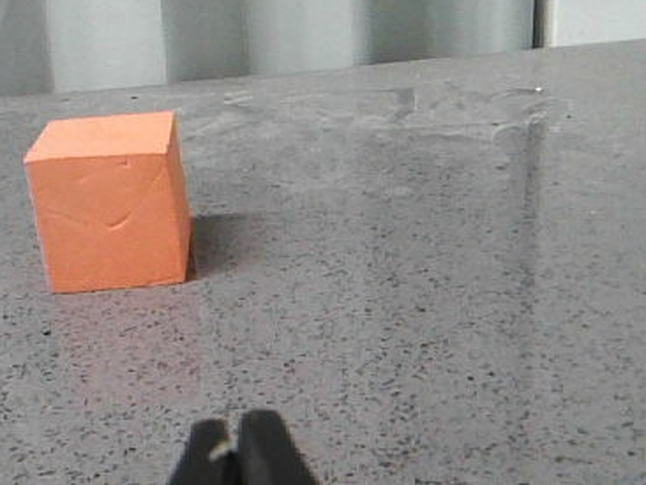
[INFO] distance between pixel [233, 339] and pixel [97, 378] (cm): 5.3
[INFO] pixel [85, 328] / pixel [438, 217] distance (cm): 18.0
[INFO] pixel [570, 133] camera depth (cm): 53.1
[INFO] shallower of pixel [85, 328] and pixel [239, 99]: pixel [85, 328]
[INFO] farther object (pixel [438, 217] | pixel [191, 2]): pixel [191, 2]
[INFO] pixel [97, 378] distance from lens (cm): 30.8
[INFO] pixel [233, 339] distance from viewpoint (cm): 32.9
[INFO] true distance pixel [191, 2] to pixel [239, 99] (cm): 10.1
